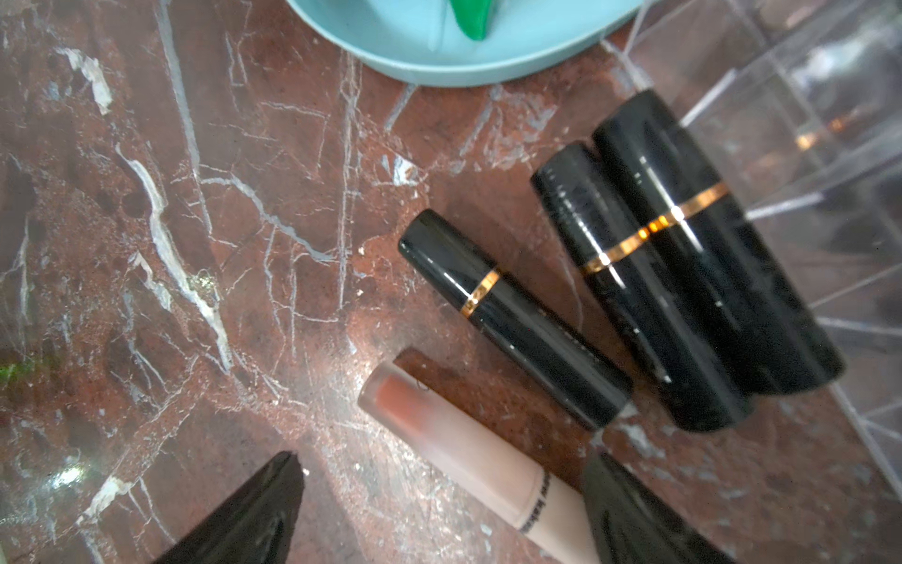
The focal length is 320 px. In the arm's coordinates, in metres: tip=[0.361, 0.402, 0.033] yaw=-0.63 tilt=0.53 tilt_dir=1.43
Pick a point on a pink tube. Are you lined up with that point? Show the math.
Pink tube: pixel (463, 450)
Going straight down, the gripper lands at: (446, 456)
Gap right in the picture ≈ 0.005 m
Gap up in the picture ≈ 0.003 m
Picture right, in the arm's axes = (cos(yaw), sin(yaw)) = (cos(-0.63), sin(-0.63)) = (0.808, -0.589)
Picture up, in the arm's axes = (-sin(yaw), cos(yaw)) = (0.589, 0.808)
Move = gap right × picture right + gap up × picture up = 0.005 × (0.808, -0.589) + 0.003 × (0.589, 0.808) = (0.006, -0.001) m
Goal = tip + move = (0.361, 0.402) + (0.006, -0.001) = (0.367, 0.401) m
Distance to move = √(0.006² + (-0.001)²) = 0.006 m
Lined up (within 0.02 m)? 0.006 < 0.02, so yes
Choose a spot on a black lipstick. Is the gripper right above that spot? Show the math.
Black lipstick: pixel (513, 318)
Going straight down, the gripper lands at: (446, 456)
Gap right in the picture ≈ 0.021 m
Gap up in the picture ≈ 0.041 m
Picture right, in the arm's axes = (cos(yaw), sin(yaw)) = (cos(-0.63), sin(-0.63)) = (0.808, -0.589)
Picture up, in the arm's axes = (-sin(yaw), cos(yaw)) = (0.589, 0.808)
Move = gap right × picture right + gap up × picture up = 0.021 × (0.808, -0.589) + 0.041 × (0.589, 0.808) = (0.041, 0.021) m
Goal = tip + move = (0.361, 0.402) + (0.041, 0.021) = (0.402, 0.423) m
Distance to move = √(0.041² + 0.021²) = 0.046 m
Lined up (within 0.02 m)? 0.046 ≥ 0.02, so no
